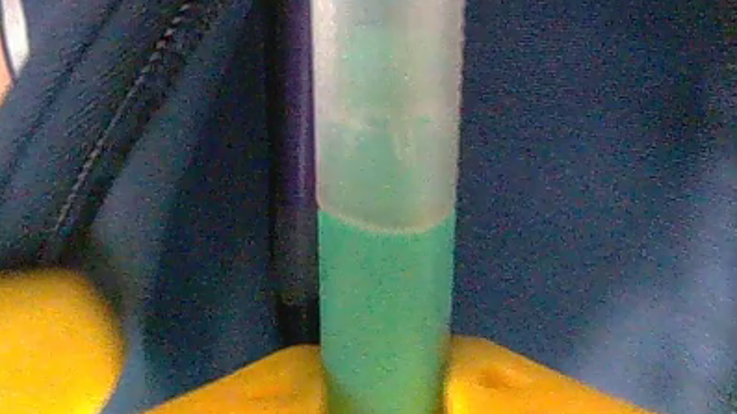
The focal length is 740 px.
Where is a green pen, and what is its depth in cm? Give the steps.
Pixel: (383, 294)
Endpoints: (318, 204), (455, 204)
Size in pixels = 455 - 318 = 137 px
True size ≈ 1.6 cm
Distance = focal length · true size / size in pixels = 740 · 1.6 / 137 = 8.6 cm
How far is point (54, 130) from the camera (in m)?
0.086
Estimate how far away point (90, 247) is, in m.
0.093
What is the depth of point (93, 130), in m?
0.087
